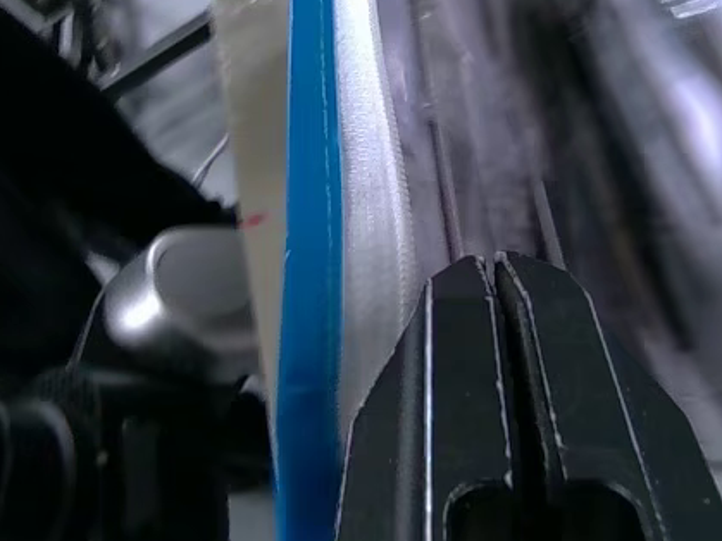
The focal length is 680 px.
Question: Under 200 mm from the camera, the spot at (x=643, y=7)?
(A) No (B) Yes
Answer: (B) Yes

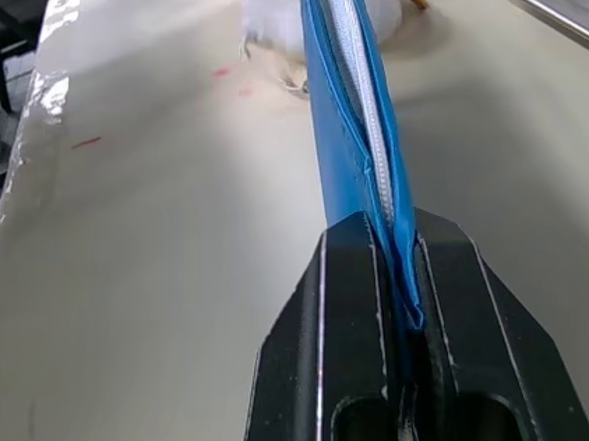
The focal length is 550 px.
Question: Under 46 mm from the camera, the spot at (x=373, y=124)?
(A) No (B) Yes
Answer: (A) No

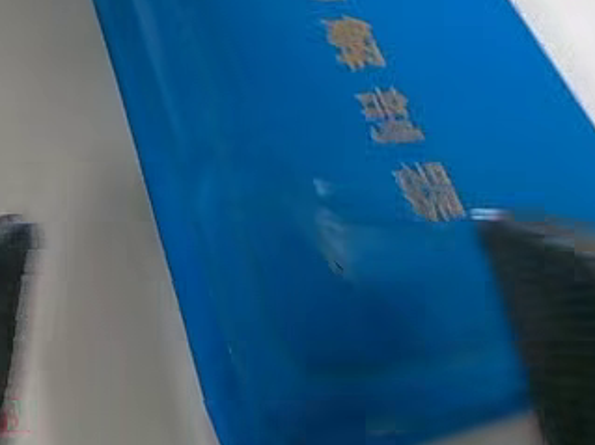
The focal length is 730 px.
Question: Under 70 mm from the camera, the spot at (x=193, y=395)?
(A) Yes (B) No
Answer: (B) No

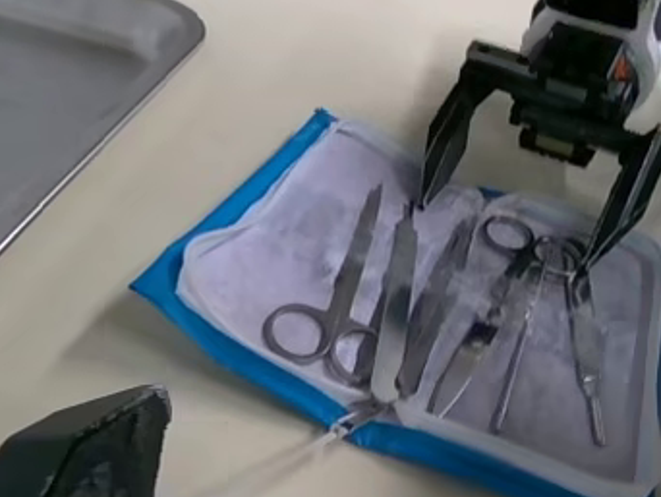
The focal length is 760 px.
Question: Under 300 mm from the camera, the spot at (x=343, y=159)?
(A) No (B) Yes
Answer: (A) No

